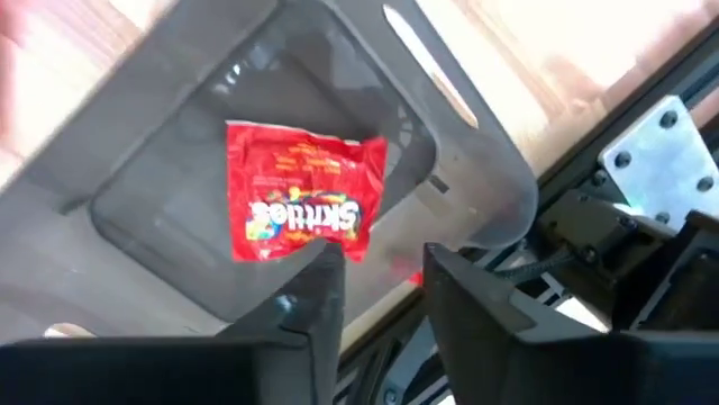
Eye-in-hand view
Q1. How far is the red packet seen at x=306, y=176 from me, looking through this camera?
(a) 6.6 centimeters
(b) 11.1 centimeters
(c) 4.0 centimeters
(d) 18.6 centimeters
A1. (d) 18.6 centimeters

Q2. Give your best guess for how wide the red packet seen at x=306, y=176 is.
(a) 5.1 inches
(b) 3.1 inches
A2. (b) 3.1 inches

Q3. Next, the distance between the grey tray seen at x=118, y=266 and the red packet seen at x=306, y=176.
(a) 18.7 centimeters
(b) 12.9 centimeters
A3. (b) 12.9 centimeters

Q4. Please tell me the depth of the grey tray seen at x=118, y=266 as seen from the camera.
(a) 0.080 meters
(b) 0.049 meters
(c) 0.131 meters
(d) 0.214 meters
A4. (d) 0.214 meters

